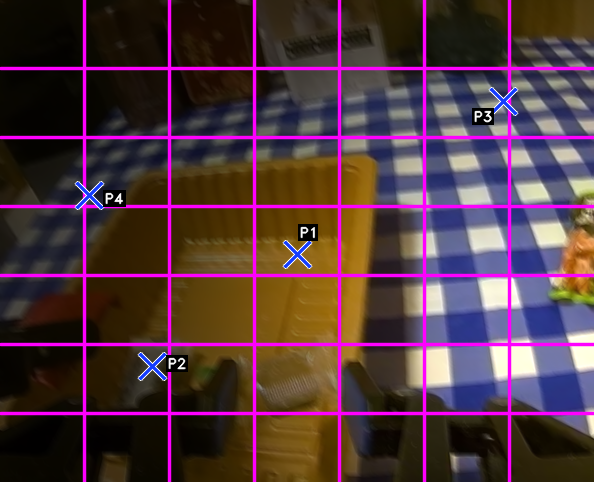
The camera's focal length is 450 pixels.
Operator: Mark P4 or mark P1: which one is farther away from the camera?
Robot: Mark P4
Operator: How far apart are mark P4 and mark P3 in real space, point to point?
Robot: About 53.0 cm
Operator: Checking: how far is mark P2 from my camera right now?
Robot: About 29.2 cm
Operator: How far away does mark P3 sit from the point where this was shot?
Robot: About 49.7 cm
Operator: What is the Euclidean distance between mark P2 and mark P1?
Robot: About 15.3 cm
